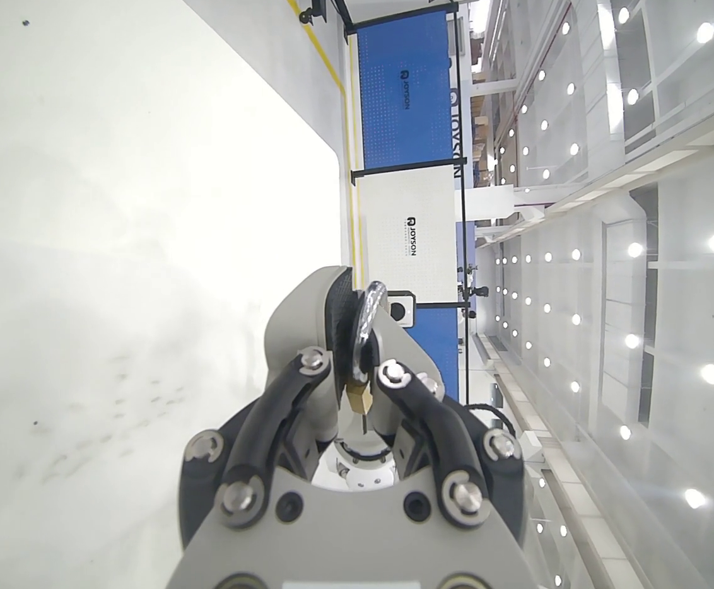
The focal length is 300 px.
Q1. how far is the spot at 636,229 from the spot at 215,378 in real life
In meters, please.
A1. approx. 5.514m

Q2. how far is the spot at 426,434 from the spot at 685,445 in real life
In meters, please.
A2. approx. 5.606m

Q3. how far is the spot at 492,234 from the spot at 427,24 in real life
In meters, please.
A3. approx. 4.529m

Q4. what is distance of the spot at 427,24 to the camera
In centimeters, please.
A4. approx. 283.1cm

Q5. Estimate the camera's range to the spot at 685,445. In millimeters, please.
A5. approx. 3372mm

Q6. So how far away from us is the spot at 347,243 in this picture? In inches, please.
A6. approx. 120.4in

